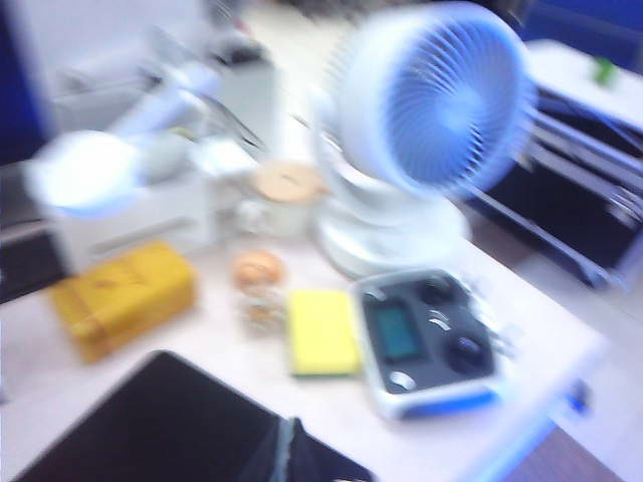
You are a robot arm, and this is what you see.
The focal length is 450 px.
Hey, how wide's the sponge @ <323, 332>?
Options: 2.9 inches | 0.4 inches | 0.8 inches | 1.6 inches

2.9 inches

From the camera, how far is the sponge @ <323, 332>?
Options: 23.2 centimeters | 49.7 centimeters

49.7 centimeters

